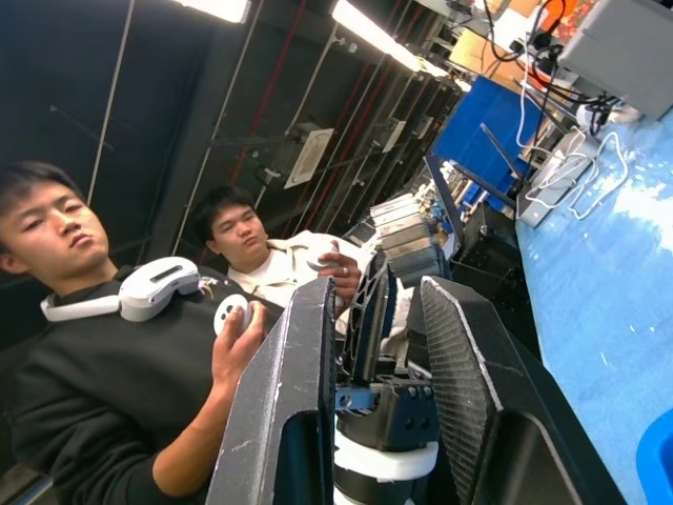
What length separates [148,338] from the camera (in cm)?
68.7

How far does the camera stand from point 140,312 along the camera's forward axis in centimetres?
71.3

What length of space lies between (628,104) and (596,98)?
99mm

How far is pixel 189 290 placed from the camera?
788 mm

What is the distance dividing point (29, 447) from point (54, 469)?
58mm

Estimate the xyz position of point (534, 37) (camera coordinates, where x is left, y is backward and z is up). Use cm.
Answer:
(-44.8, -90.7, 48.3)

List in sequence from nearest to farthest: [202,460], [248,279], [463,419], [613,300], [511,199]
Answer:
[463,419]
[613,300]
[202,460]
[511,199]
[248,279]

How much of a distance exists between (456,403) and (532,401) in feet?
0.051

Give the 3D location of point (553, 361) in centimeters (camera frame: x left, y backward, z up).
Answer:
(-23.4, -43.6, -11.2)

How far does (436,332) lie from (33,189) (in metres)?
0.844

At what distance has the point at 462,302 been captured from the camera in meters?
0.080

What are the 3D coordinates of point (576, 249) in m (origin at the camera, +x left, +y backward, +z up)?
(-0.345, -0.580, 0.008)

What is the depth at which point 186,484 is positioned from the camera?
0.530 metres

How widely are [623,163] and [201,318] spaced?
2.422 ft

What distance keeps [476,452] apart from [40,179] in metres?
0.881

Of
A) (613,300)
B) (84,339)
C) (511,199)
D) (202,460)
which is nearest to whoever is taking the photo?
(613,300)

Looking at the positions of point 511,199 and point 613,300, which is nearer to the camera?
point 613,300

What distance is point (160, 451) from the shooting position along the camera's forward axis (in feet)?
1.910

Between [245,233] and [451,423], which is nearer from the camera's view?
[451,423]

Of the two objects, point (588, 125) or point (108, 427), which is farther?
point (588, 125)

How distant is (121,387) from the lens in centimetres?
63.8

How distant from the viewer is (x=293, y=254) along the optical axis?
1476mm

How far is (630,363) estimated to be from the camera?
324 millimetres
